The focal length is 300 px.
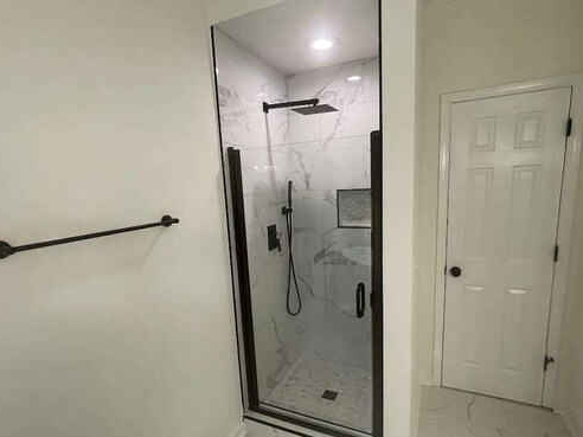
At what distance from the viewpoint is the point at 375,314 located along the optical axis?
1482mm

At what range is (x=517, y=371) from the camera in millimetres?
2000

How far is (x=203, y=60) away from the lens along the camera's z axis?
158 cm

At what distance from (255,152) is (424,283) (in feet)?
5.19

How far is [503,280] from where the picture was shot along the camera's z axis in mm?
1992

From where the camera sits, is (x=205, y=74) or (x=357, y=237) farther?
(x=357, y=237)

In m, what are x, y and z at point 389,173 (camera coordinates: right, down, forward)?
(0.43, -0.19, 1.32)

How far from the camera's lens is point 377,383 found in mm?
1491

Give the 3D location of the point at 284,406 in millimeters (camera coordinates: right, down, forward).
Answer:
(-42, 1263, 1899)

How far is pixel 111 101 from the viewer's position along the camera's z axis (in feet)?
3.71

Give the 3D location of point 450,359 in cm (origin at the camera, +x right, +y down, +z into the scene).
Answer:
(122, 109, 218)

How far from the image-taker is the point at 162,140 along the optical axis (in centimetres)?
134

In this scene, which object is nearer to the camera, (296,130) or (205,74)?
(205,74)

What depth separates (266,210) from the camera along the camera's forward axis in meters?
2.18

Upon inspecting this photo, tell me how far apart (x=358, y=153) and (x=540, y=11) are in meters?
1.27

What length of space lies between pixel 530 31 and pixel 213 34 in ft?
6.03

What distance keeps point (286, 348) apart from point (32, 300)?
1850 mm

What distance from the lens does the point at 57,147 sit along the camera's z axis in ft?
3.15

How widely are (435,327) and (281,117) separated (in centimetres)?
204

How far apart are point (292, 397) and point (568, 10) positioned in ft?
9.54

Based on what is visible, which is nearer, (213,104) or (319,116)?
(213,104)
